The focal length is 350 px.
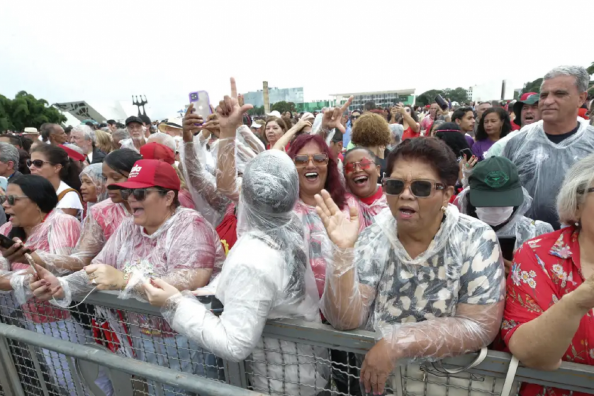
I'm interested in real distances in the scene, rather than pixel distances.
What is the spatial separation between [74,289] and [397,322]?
5.99 feet

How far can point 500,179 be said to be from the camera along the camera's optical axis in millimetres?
1959

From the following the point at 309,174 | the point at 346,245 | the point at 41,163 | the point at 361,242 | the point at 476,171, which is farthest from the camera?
the point at 41,163

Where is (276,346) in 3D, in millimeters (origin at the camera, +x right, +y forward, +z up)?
(-99, 1741, -738)

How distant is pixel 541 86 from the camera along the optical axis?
9.07 ft

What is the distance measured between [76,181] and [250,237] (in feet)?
10.0

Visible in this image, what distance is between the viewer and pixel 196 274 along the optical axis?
81.8 inches

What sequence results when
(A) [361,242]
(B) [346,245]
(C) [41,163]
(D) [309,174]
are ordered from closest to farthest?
(B) [346,245]
(A) [361,242]
(D) [309,174]
(C) [41,163]

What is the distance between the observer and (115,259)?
233 cm

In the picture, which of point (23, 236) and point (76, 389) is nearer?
point (76, 389)

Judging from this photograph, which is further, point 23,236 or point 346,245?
point 23,236

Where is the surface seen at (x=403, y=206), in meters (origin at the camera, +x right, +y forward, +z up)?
(0.47, 1.56, -0.04)

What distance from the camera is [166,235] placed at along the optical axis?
7.14 feet

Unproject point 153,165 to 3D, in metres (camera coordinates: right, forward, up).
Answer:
(-0.92, 2.25, 0.21)

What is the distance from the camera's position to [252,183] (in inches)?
65.1

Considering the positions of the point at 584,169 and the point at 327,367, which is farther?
the point at 327,367

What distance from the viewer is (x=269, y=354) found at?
1.75 m

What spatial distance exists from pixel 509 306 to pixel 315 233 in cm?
102

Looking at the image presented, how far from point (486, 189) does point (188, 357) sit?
6.41 ft

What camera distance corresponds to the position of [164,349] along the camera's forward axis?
204cm

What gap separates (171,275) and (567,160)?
286 cm

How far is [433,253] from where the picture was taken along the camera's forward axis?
1521 millimetres

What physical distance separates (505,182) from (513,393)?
3.46 feet
